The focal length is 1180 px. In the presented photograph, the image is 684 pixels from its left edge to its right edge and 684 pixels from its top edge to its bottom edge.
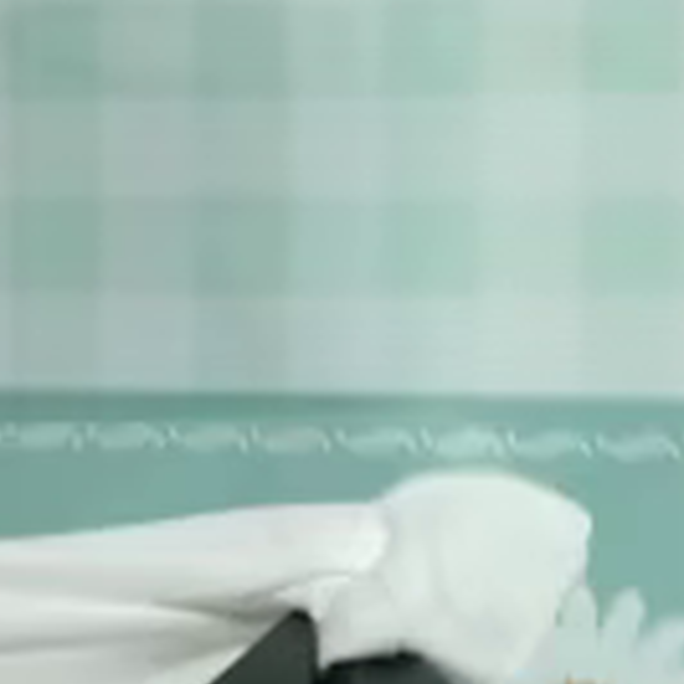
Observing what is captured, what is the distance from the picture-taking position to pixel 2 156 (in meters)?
0.513

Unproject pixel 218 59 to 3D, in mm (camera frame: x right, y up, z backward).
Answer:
(-53, 121, -511)

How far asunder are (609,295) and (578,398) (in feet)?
0.149

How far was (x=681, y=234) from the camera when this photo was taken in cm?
50.2

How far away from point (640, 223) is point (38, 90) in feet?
0.865

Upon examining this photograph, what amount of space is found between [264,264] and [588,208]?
139 millimetres

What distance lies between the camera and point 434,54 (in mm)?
507

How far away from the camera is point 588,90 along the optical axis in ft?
1.653

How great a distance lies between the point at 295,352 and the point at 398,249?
2.45 inches

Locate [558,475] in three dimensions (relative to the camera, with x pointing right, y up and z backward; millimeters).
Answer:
(92, -57, -501)

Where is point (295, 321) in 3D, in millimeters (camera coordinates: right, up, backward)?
(-20, 9, -507)

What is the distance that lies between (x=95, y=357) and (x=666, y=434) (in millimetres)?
246

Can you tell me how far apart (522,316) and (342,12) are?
0.492 feet

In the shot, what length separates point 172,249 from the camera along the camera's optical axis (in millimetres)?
510

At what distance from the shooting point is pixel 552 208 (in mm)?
504

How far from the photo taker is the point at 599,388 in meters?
0.502

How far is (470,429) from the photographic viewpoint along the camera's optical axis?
50.3 centimetres

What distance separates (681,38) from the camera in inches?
19.78
